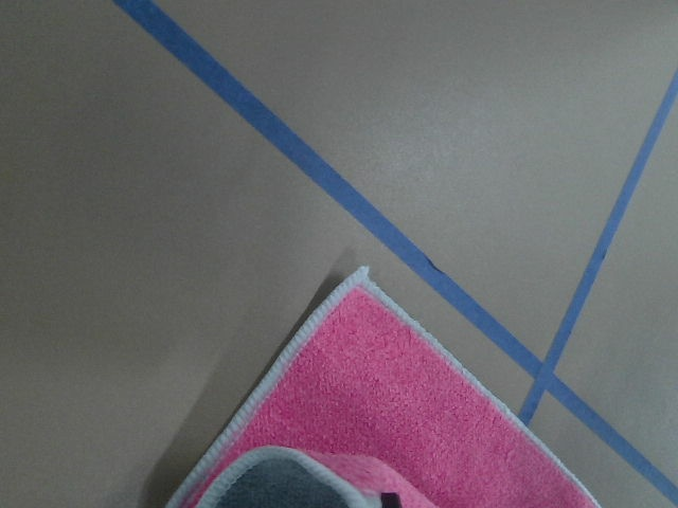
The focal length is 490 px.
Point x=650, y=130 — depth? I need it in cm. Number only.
31.9

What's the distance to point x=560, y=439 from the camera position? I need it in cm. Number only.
27.8

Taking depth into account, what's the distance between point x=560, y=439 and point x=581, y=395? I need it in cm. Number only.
2.9

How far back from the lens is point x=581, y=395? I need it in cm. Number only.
28.6

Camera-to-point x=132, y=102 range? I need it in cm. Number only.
18.0

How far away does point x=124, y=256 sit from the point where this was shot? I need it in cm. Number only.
17.8

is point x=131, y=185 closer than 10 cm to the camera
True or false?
false

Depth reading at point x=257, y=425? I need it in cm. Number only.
19.7

